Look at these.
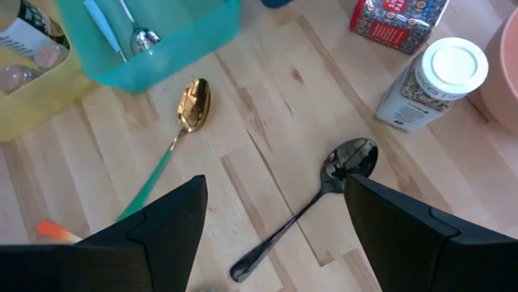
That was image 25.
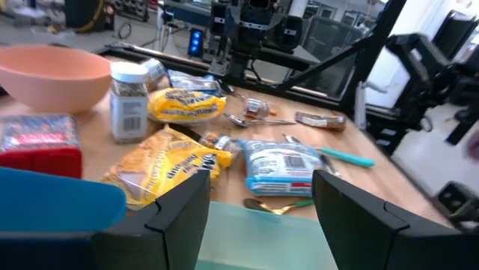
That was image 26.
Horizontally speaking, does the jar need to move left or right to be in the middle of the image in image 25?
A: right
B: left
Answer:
B
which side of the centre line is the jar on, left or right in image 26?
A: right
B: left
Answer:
B
